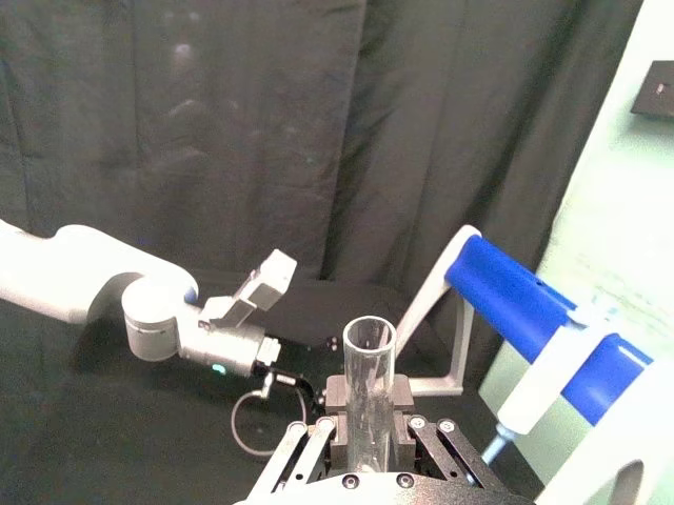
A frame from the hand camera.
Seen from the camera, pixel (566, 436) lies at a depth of 857 millimetres.
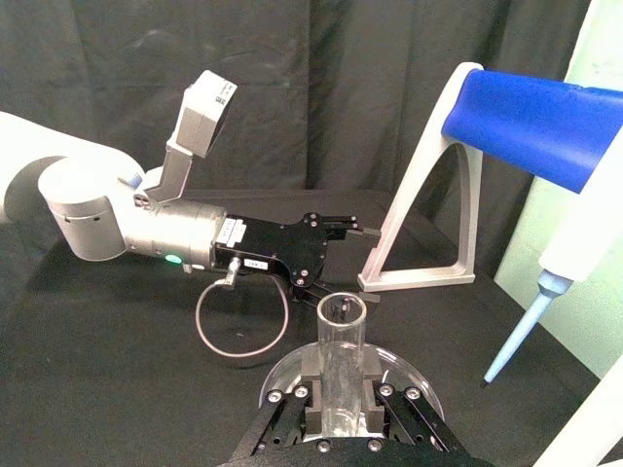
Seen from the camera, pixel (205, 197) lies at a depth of 743 millimetres.
